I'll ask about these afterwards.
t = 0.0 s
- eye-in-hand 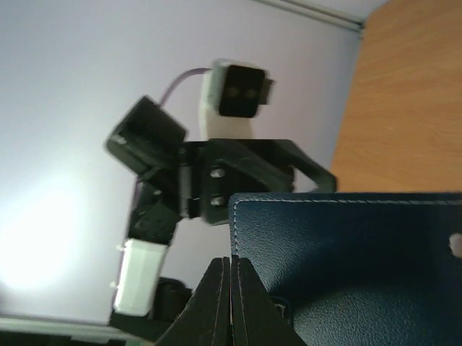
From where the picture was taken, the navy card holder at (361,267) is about 110 mm away.
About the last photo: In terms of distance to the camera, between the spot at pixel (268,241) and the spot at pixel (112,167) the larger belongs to the spot at pixel (112,167).
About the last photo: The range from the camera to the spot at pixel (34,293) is 793 mm.
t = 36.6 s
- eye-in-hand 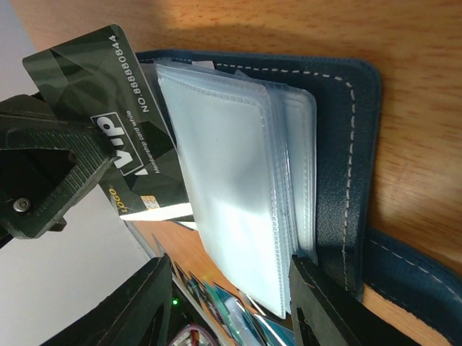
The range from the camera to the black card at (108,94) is 104 mm.
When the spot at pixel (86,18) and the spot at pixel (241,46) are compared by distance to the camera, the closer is the spot at pixel (241,46).
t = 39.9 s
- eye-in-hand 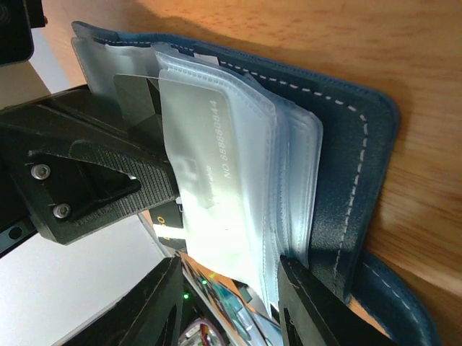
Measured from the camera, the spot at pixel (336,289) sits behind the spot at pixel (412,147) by 38 mm.
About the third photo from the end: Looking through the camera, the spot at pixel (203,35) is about 754 mm away.
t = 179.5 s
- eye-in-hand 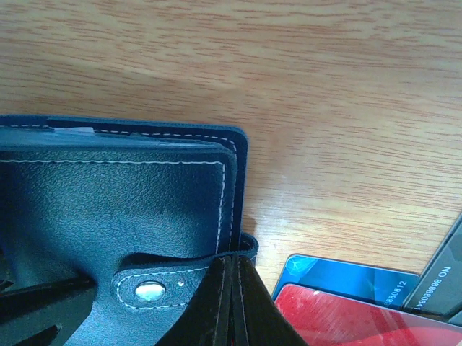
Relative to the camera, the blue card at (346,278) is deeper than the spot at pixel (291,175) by 23 mm.
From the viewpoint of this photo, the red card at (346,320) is 125 mm away.
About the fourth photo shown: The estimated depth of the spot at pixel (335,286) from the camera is 115 mm.
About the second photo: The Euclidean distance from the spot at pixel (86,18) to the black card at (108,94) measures 92 mm.
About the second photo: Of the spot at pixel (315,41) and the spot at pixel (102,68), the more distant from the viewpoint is the spot at pixel (102,68).
